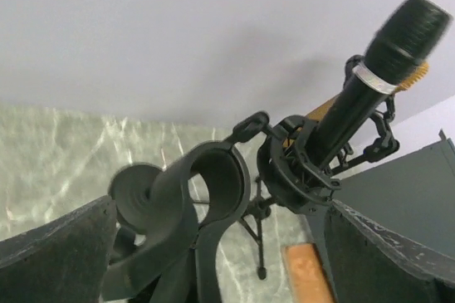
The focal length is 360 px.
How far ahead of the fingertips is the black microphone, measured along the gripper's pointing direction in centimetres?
The approach-axis offset between the TCP and the black microphone is 16.5 centimeters.
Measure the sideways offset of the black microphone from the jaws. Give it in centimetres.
Measured left/right from the fingertips, the black microphone sits 13.7 centimeters right.
